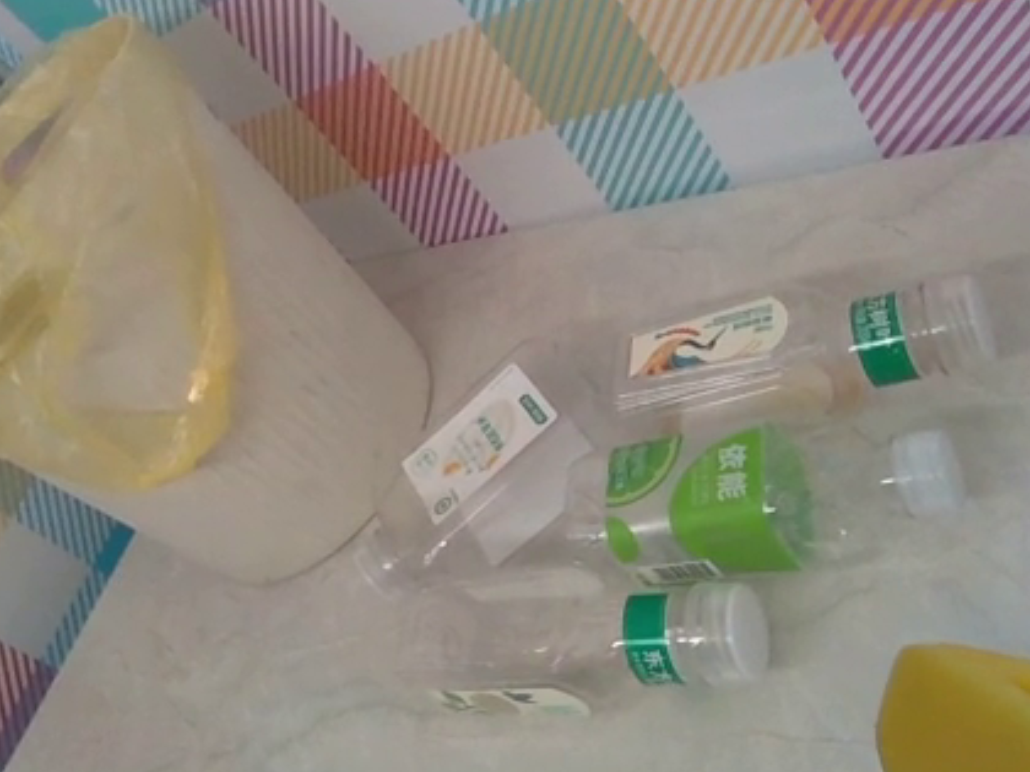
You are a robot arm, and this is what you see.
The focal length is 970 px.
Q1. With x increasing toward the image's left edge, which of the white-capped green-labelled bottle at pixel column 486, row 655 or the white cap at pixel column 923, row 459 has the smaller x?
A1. the white cap

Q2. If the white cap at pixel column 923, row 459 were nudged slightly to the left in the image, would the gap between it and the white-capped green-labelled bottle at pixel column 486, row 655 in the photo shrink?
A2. yes

